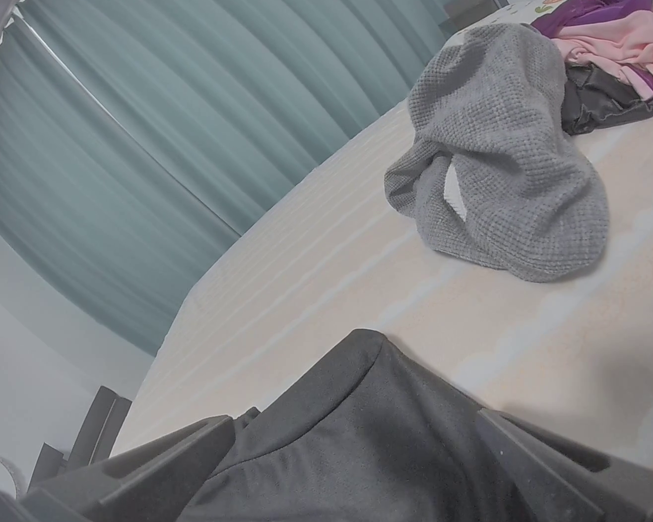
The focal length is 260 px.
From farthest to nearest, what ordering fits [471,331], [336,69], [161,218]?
[161,218]
[336,69]
[471,331]

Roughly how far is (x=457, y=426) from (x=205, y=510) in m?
0.22

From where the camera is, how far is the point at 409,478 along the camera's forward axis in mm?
87

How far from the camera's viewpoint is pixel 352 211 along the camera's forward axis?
1.297 feet

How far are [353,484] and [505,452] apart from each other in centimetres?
8.4

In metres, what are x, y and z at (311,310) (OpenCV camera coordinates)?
(-0.016, 0.054, 0.277)

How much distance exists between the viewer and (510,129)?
111mm

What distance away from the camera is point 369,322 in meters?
0.20

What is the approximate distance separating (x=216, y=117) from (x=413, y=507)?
1.50 meters

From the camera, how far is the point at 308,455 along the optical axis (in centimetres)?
13.2

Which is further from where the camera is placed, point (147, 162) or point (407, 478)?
point (147, 162)

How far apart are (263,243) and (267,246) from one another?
0.07m

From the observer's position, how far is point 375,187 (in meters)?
0.40

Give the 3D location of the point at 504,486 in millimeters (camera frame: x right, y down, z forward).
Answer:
(64, 81, 58)

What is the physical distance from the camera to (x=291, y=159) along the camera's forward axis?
1.29 metres

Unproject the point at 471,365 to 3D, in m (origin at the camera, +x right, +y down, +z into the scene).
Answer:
(0.078, 0.055, 0.118)

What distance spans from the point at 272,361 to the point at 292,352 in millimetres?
31

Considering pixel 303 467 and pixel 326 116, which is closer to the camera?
pixel 303 467

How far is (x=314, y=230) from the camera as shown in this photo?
0.46 m

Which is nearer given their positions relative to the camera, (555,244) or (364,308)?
(555,244)

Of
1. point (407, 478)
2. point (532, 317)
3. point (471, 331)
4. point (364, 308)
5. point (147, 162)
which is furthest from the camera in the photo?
point (147, 162)

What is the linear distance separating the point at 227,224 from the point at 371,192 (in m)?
1.25

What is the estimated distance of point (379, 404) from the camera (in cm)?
12.8
